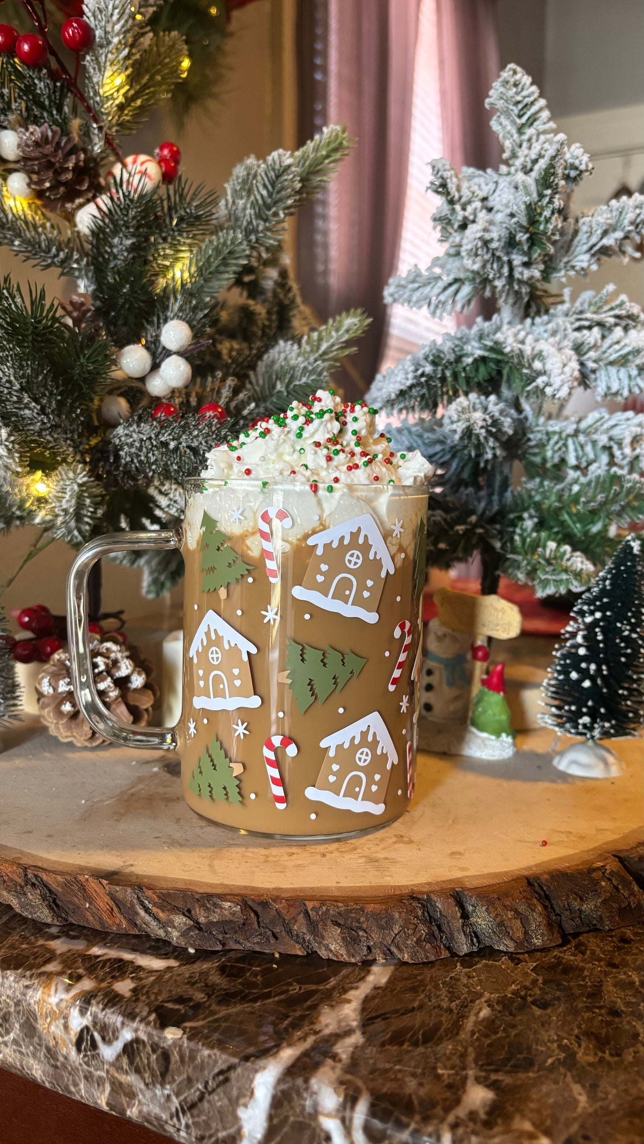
| the small gnome figurine at (490, 720) or the whipped cream topping at (316, 449) in front | the whipped cream topping |
| the pinecone at (110, 686) distance from viewpoint | 49.7 centimetres |
| the glass mug at (288, 653) camera range | 40.5 centimetres |
| the small gnome figurine at (490, 720) end-to-end length | 4.1 centimetres |
| estimated width of the glass mug at (288, 653) | 12.4 centimetres |
| dist the flocked christmas tree at (600, 666) to the glass mug at (288, 653) | 14.4 centimetres |
